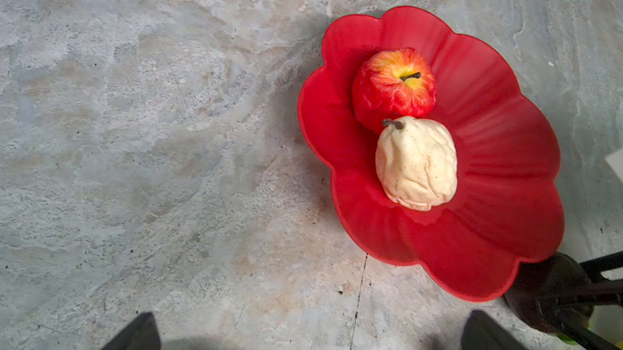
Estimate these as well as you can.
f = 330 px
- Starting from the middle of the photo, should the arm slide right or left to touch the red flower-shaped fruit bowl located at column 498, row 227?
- right
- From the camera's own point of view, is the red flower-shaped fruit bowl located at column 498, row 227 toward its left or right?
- right
